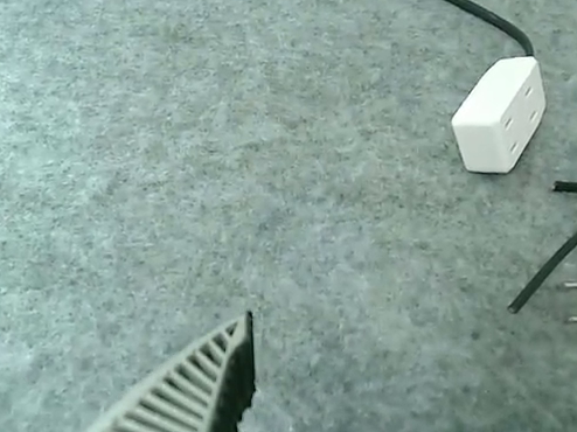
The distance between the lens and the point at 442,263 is 188 millimeters.
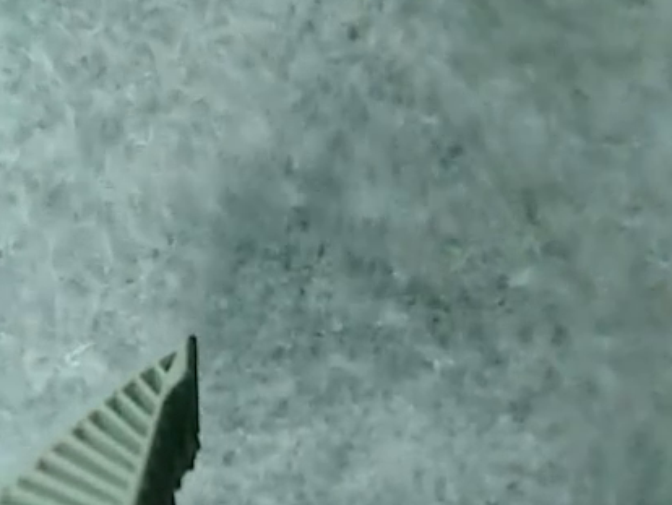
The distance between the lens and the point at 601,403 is 142 millimeters.
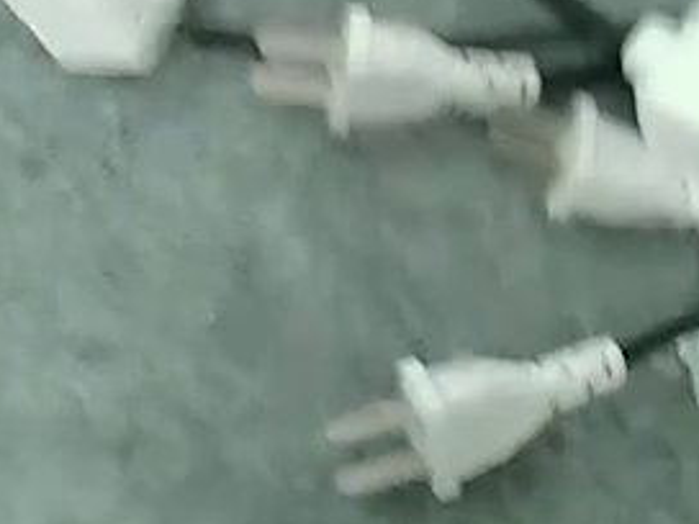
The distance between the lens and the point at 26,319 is 167 millimeters.
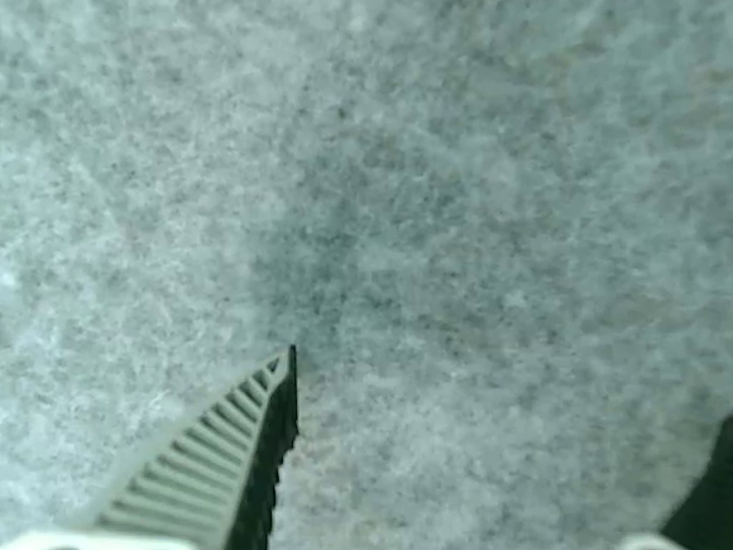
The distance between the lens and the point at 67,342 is 126 millimeters.
